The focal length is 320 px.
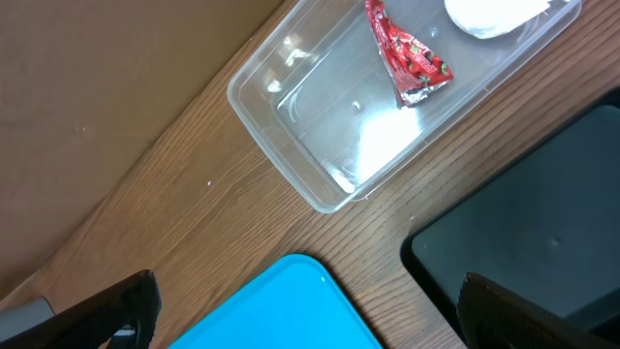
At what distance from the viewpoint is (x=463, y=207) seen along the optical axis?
35.4 cm

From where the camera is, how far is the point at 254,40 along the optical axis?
0.46 meters

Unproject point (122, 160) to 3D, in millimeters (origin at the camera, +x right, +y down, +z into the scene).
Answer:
(-303, -21, 513)

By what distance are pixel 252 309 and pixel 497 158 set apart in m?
0.37

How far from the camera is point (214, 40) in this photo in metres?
0.42

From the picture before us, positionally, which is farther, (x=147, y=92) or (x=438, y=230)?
(x=147, y=92)

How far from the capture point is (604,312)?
0.31m

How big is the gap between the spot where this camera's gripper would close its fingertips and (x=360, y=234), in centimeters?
31.4

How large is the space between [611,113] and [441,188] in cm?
17.3

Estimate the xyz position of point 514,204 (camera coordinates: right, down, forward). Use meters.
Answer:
(0.223, 0.033, 0.335)

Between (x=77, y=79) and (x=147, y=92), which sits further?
(x=147, y=92)

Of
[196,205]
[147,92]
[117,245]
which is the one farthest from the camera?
[117,245]

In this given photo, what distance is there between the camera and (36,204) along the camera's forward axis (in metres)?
0.47

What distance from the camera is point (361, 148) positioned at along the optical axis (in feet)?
1.30

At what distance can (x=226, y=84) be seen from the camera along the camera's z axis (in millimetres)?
477

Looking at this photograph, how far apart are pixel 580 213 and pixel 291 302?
1.139ft

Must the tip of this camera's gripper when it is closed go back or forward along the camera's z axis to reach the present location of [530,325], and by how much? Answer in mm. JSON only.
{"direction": "back", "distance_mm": 29}

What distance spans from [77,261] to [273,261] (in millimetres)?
422

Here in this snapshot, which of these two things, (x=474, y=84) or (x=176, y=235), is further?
(x=176, y=235)

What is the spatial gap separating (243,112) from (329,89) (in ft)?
0.42

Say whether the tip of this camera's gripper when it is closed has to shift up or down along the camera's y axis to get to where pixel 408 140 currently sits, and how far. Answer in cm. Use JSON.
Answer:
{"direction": "up", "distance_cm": 7.5}

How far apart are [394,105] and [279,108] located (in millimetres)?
153

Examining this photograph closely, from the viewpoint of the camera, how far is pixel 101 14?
0.30 meters

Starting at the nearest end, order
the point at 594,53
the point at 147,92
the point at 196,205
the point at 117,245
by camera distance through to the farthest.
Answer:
the point at 594,53 → the point at 147,92 → the point at 196,205 → the point at 117,245

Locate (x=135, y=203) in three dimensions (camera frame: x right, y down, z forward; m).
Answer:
(-0.297, 0.052, 0.541)

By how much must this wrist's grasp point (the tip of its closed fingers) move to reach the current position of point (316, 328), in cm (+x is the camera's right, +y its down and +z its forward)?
(1.2, 17.0, 31.9)

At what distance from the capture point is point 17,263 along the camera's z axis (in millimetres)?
570
